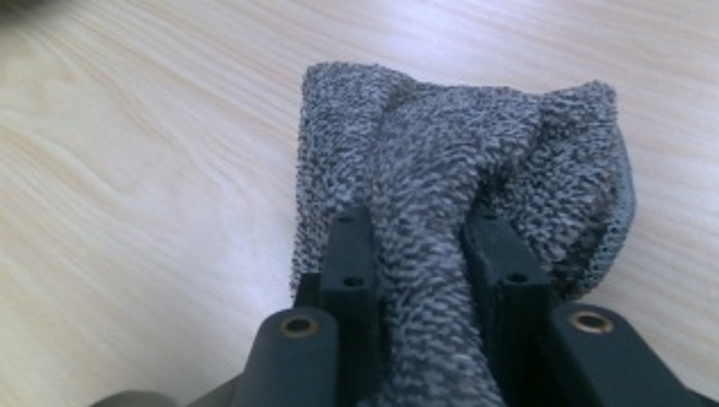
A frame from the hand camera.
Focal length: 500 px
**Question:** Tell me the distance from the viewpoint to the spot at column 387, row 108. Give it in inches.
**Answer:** 5.3in.

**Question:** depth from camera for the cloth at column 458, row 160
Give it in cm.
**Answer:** 9.8cm.

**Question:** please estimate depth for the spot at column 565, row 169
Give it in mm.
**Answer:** 110mm.

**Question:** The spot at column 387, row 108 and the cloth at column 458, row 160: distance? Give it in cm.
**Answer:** 4.1cm.

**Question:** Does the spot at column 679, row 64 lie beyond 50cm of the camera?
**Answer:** No.

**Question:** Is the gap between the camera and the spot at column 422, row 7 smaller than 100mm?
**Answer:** No.

